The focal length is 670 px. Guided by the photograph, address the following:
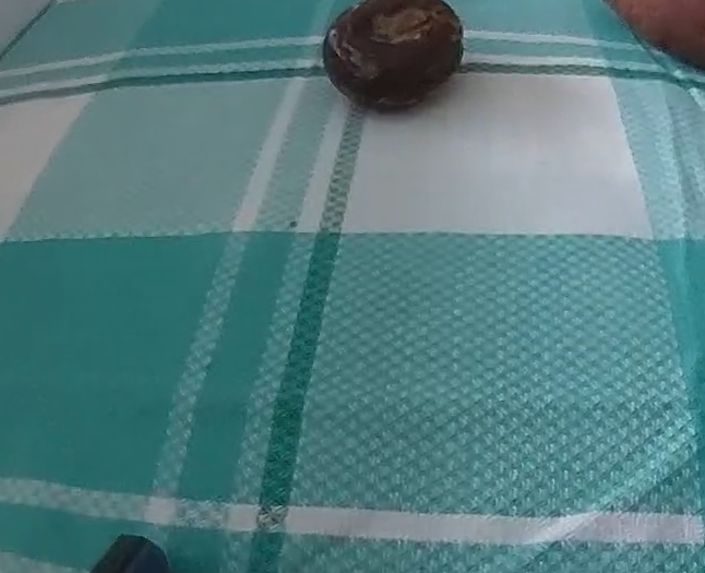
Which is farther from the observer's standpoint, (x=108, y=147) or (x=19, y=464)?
(x=108, y=147)

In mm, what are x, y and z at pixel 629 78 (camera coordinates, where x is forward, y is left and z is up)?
(203, -89, 71)

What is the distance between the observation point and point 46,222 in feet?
0.606

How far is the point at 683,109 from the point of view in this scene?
0.619 feet

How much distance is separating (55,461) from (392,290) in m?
0.083

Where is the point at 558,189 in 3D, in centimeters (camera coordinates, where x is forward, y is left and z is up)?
(16.8, -5.3, 2.6)

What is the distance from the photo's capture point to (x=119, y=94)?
8.99 inches

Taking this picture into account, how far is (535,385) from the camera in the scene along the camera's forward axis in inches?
5.09

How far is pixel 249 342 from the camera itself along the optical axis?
0.146 metres

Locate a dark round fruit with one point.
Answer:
(392, 50)

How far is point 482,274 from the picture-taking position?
0.496 ft

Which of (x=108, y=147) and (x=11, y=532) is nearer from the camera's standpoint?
(x=11, y=532)

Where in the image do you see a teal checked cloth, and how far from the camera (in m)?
(452, 343), 0.139 m

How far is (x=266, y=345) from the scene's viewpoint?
145mm

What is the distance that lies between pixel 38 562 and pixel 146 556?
3.3 centimetres

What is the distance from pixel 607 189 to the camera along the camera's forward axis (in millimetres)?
166

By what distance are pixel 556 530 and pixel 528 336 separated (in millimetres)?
44

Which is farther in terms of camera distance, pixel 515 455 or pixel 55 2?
pixel 55 2

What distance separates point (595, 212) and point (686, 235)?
2.4cm
